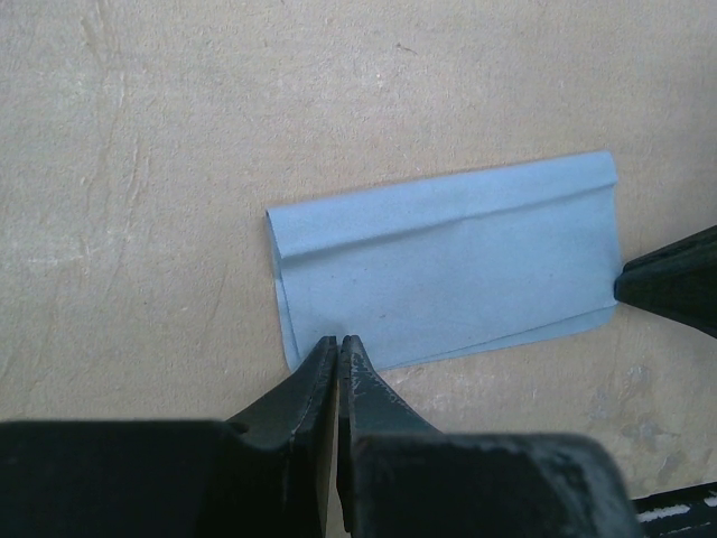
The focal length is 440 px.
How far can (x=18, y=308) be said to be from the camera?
13.1cm

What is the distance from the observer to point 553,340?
0.573 ft

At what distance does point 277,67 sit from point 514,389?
0.148 metres

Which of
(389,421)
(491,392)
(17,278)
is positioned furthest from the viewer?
(491,392)

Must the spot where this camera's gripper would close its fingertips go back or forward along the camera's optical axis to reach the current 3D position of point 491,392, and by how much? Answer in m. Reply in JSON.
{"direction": "forward", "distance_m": 0.020}

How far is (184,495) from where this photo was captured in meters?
0.031

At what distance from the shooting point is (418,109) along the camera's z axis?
16.0cm

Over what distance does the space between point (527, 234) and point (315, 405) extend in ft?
0.384

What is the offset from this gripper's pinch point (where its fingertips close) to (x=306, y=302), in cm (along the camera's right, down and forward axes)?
(-1.2, -1.5, 0.2)

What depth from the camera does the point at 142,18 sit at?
0.454 ft

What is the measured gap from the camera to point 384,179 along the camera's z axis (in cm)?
15.7

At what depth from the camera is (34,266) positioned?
13.2 cm

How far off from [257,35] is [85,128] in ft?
0.207

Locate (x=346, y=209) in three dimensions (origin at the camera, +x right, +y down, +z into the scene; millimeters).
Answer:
(-6, -22, 152)

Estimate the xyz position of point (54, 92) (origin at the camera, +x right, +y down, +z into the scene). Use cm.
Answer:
(-9.6, -5.6, 13.3)

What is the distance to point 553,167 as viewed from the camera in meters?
0.171

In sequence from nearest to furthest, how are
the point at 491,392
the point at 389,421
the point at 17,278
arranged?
the point at 389,421
the point at 17,278
the point at 491,392

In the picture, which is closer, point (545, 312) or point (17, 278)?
point (17, 278)

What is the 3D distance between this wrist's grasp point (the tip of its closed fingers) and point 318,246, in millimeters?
35

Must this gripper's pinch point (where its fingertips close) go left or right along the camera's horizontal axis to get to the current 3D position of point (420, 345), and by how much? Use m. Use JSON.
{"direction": "right", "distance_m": 0.029}

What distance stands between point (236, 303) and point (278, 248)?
2.3 cm

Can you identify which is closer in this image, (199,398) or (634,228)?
(199,398)

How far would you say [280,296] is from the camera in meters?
0.148

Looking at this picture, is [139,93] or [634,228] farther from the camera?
[634,228]

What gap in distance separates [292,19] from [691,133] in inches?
6.92

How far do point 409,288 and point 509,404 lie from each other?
0.203ft

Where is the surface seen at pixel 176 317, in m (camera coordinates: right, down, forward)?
(-0.061, 0.015, 0.142)
